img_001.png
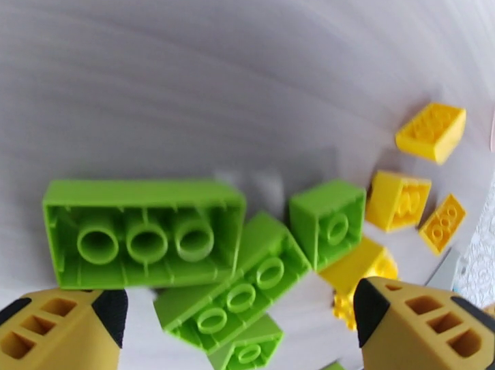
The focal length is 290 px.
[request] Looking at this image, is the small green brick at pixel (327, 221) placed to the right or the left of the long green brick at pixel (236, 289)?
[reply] right
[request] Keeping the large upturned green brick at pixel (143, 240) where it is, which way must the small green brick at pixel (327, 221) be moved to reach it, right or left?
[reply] left
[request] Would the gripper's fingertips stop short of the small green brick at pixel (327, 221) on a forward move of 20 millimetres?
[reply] Yes
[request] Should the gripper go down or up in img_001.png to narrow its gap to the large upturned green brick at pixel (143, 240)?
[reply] up
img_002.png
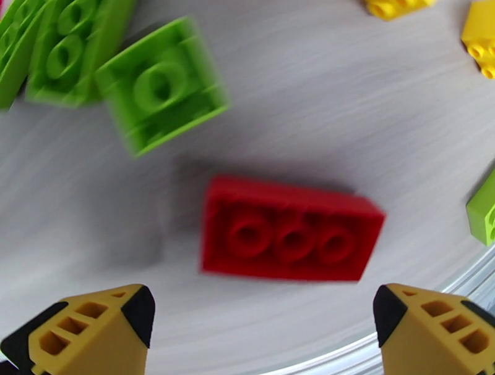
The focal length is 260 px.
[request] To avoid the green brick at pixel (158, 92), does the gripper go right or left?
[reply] right
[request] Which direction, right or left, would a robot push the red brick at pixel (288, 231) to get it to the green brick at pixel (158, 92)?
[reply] left
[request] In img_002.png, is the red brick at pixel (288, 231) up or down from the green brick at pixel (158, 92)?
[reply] down
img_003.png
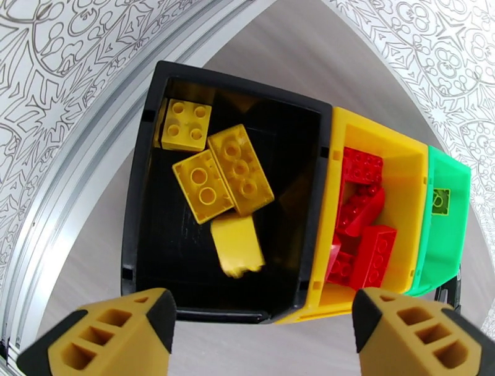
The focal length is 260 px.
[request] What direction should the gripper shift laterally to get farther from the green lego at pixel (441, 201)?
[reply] left
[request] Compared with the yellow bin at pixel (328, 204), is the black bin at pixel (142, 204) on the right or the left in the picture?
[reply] left
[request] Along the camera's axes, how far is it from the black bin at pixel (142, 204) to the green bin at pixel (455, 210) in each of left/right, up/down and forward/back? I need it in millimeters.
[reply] 320 right / 22 down / 121 forward
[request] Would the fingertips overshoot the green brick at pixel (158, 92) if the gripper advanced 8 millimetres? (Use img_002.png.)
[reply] No
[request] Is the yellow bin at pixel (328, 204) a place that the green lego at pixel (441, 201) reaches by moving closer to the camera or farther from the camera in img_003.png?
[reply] closer
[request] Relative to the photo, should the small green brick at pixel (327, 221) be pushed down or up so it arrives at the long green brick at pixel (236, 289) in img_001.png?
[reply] down
